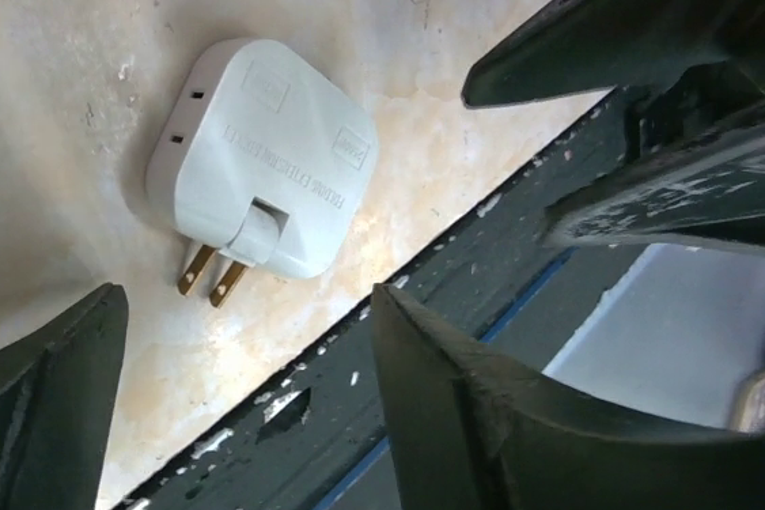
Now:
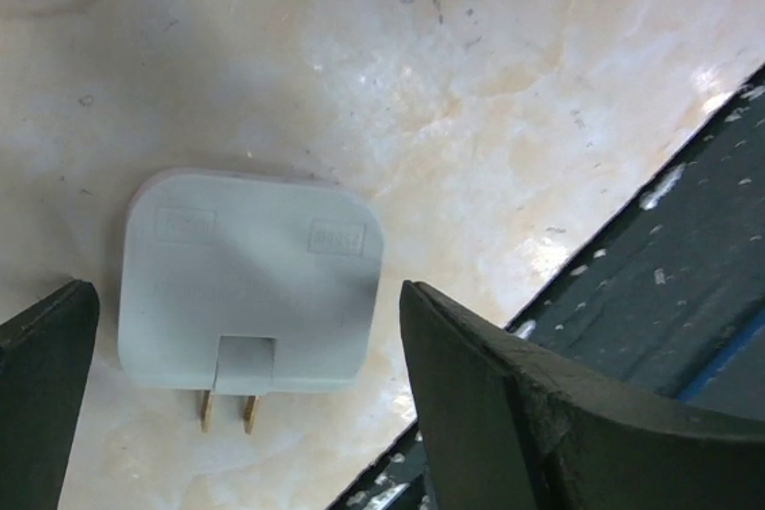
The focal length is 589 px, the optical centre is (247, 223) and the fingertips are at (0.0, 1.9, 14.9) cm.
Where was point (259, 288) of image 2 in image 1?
[294, 165]
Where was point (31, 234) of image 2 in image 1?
[111, 41]
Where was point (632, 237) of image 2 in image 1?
[468, 234]
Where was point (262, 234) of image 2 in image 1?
[311, 121]
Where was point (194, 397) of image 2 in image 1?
[181, 262]
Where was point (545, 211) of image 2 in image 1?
[434, 195]
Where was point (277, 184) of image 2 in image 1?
[332, 85]
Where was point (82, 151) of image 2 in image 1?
out of view
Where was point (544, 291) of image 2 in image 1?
[417, 256]
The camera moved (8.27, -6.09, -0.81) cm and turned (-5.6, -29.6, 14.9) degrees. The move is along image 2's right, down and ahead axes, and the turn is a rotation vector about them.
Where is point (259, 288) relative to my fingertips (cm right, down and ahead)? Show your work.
Same point in image 1: (294, 165)
Lens distortion: small
Without the rotation = (294, 165) rotated by (5.6, 29.6, -14.9) degrees = (616, 30)
Shift in x = 616 - 259 = 357 px
Pixels from centre = 616 - 247 = 369 px
Depth = (focal length * move right - pixels from centre * move ahead) / shift = (589 * 8.27 - 369 * (-0.81)) / 357 = (4871.03 - (-298.89)) / 357 = 5169.92 / 357 = 14.5 cm
Right of the camera = (x - centre x) * depth / focal length = (259 - 247) * 14.5 / 589 = 0.3 cm
Down from the camera = (y - centre y) * depth / focal length = (288 - 223) * 14.5 / 589 = 1.6 cm
Offset = (right, down, depth) - fingertips = (0.3, 1.6, 14.5) - (0.0, 1.9, 14.9) = (0.3, -0.3, -0.4) cm
Would closing now pinch that exact spot? yes
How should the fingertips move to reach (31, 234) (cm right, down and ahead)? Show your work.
Same point in image 1: (111, 41)
Lens distortion: small
Without the rotation = (111, 41) rotated by (5.6, 29.6, -14.9) degrees = (367, -22)
Shift in x = 367 - 31 = 336 px
Pixels from centre = 367 - 247 = 120 px
Depth = (focal length * move right - pixels from centre * move ahead) / shift = (589 * 8.27 - 120 * (-0.81)) / 336 = (4871.03 - (-97.2)) / 336 = 4968.23 / 336 = 14.8 cm
Right of the camera = (x - centre x) * depth / focal length = (31 - 247) * 14.8 / 589 = -5.4 cm
Down from the camera = (y - centre y) * depth / focal length = (234 - 223) * 14.8 / 589 = 0.3 cm
Offset = (right, down, depth) - fingertips = (-5.4, 0.3, 14.8) - (0.0, 1.9, 14.9) = (-5.4, -1.6, -0.1) cm
Would closing now pinch that exact spot? no
